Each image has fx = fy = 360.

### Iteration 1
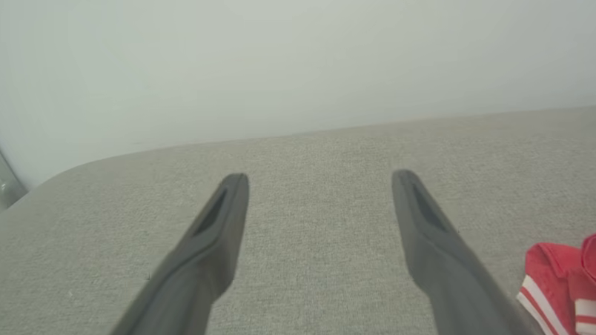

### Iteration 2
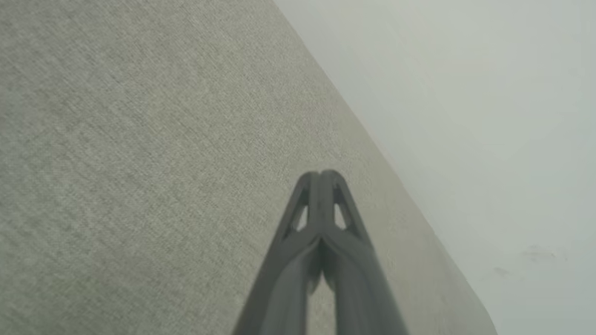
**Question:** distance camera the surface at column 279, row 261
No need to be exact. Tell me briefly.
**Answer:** 76 mm, roughly.

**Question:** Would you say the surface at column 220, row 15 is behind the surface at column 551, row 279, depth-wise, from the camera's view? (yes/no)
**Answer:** no

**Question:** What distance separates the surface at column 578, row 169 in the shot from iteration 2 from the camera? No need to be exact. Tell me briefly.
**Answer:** Maybe 637 mm.

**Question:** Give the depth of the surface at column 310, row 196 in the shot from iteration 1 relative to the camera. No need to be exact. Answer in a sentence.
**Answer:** I'd estimate 336 mm.

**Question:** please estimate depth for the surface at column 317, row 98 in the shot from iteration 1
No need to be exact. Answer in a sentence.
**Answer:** I'd estimate 632 mm.

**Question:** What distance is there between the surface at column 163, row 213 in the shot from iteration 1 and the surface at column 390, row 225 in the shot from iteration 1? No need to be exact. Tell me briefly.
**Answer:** Best guess: 212 mm.

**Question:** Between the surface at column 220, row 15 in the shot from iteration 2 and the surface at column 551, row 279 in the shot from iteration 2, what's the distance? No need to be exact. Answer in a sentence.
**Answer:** It comes to 963 mm.

